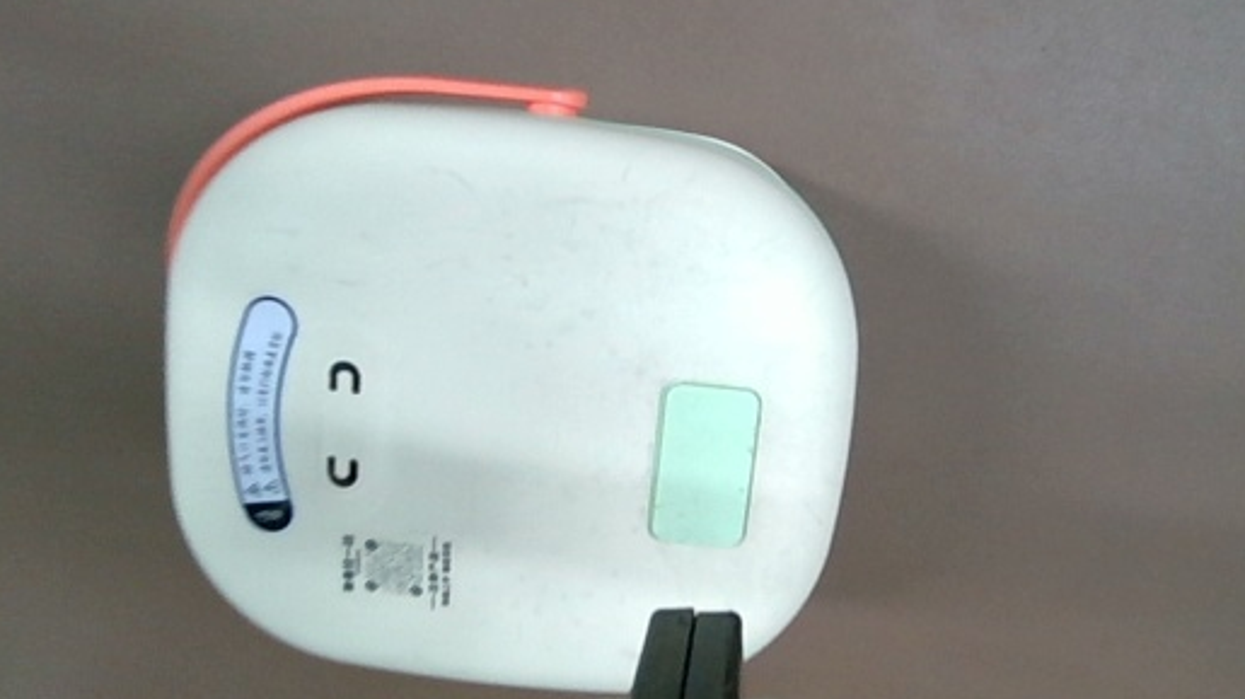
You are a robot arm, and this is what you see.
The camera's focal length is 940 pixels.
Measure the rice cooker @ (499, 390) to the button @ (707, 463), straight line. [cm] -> 6 cm
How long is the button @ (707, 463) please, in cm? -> 4 cm
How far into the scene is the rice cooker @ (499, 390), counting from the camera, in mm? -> 237 mm
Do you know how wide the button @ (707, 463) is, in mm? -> 25 mm
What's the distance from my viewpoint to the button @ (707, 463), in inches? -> 10 in
